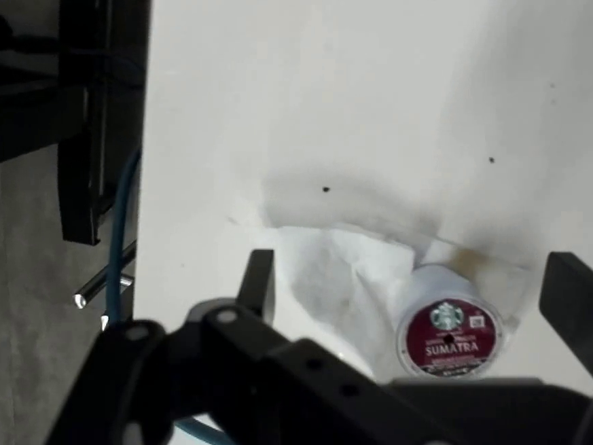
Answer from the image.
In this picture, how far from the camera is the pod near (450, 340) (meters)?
That's 0.226m.
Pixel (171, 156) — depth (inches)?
Pixel (171, 156) sits about 10.1in away.
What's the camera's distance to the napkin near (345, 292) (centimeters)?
Somewhere near 24.7cm.
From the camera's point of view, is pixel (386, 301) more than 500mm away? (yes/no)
no
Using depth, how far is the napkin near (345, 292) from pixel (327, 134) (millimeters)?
roughly 79mm
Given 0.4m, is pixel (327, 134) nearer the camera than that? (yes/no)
yes
